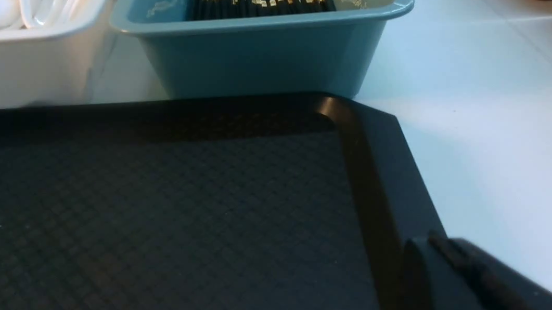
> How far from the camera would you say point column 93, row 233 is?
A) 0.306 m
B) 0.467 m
A
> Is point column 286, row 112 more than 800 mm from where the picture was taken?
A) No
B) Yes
A
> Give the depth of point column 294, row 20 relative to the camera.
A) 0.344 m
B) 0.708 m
A
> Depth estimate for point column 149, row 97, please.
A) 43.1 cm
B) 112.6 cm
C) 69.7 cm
A
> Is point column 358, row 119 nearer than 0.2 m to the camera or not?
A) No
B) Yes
A
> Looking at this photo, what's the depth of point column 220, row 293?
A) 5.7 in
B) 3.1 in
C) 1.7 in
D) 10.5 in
D
